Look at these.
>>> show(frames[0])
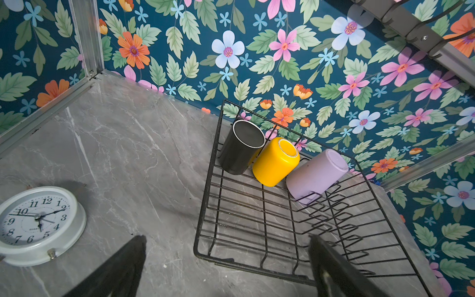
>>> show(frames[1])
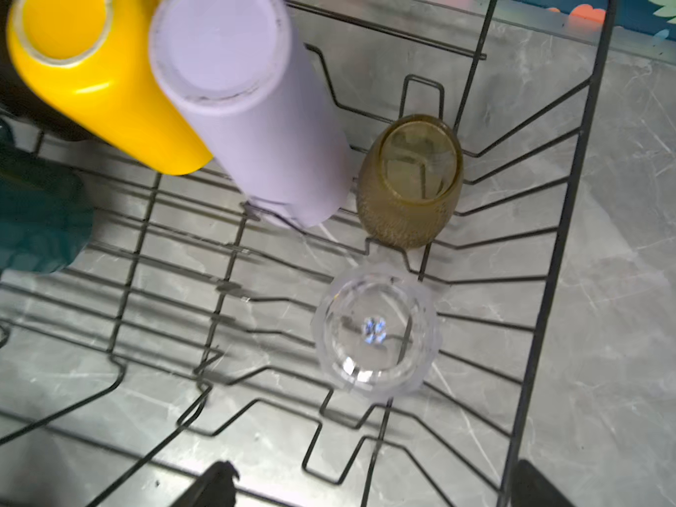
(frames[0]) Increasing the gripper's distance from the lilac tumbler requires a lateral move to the left.
